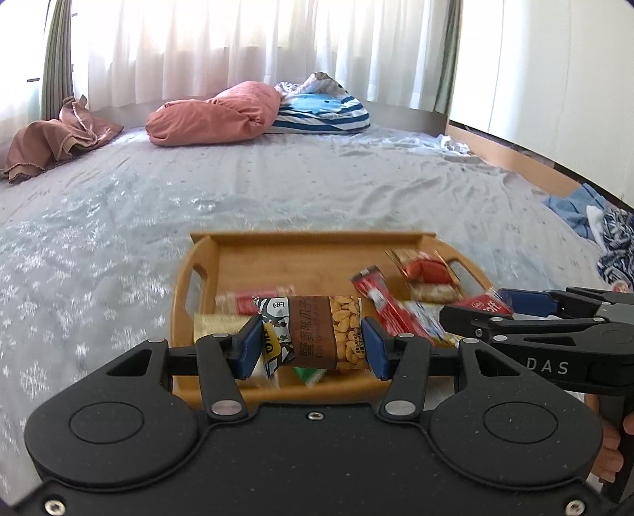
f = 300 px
[request] How far away does pixel x=322, y=9 sit from the point where this was shot? Use mm.
[reply] 1191mm
[request] In terms of distance to the camera, which is greater: pixel x=197, y=202 or pixel x=508, y=122?
[reply] pixel x=508, y=122
[request] How far into the scene is pixel x=447, y=359, counting from the camera? Use mm.
[reply] 89mm
[request] Of pixel x=254, y=488 and pixel x=198, y=95, which is a longer way from the camera?
[reply] pixel x=198, y=95
[request] Looking at this photo, what's the depth of pixel x=409, y=264? Use mm.
[reply] 345mm
